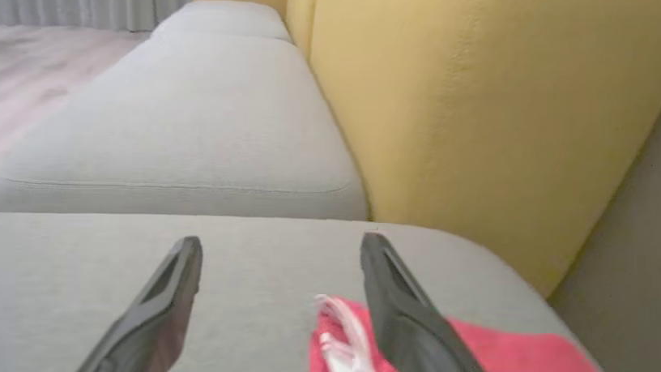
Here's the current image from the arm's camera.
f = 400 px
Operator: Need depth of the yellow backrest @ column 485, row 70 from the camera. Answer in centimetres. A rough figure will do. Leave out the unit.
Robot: 48
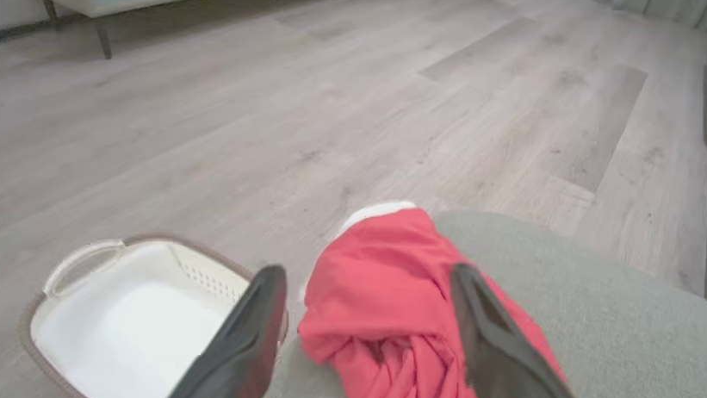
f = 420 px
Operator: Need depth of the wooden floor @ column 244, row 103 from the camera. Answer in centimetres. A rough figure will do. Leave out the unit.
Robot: 130
